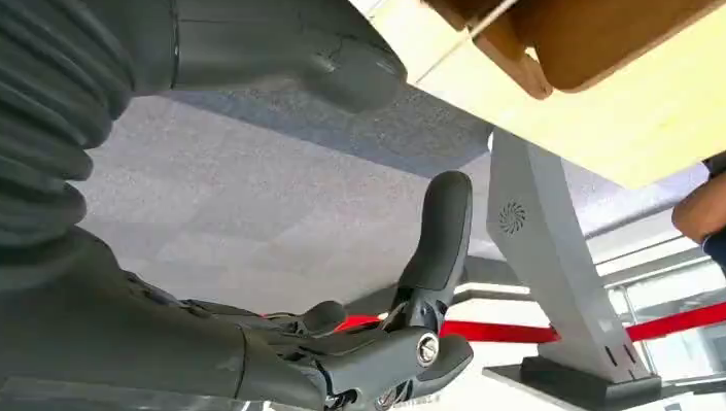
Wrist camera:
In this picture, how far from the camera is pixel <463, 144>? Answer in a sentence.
The estimated depth of pixel <463, 144> from the camera is 1.86 metres.
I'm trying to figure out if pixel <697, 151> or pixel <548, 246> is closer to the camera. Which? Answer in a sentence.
Of pixel <697, 151> and pixel <548, 246>, the lower depth value goes to pixel <697, 151>.
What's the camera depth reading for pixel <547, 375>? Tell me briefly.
The picture puts pixel <547, 375> at a depth of 1.04 metres.
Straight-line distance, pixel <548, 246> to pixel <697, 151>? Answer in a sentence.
Measured point to point, pixel <548, 246> and pixel <697, 151> are 0.69 metres apart.
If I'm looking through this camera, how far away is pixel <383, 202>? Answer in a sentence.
From the viewpoint of this photo, pixel <383, 202> is 2.32 metres away.
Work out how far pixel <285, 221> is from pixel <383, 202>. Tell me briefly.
Straight-line distance, pixel <285, 221> to pixel <383, 202>: 0.53 metres.
